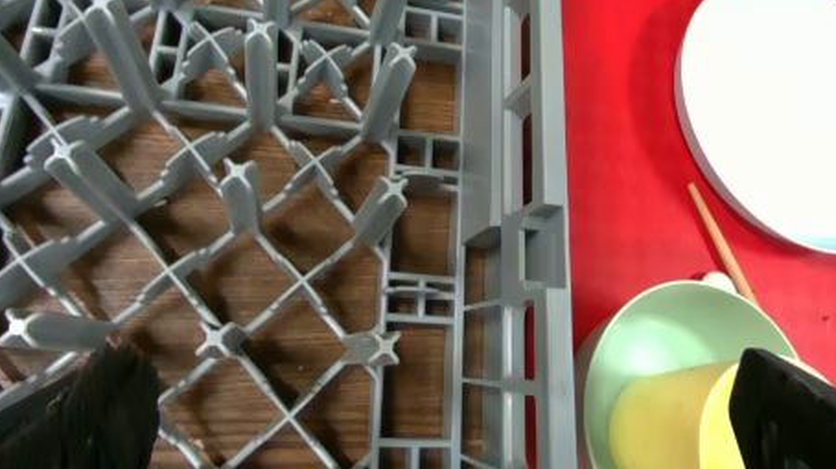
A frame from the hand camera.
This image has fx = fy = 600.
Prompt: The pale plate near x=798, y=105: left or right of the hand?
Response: Right!

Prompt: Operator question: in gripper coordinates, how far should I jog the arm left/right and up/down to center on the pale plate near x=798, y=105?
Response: Right by 23.0 cm; down by 6.0 cm

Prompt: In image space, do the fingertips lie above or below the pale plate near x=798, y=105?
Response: Below

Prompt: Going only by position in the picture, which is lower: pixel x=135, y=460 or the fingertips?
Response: Pixel x=135, y=460

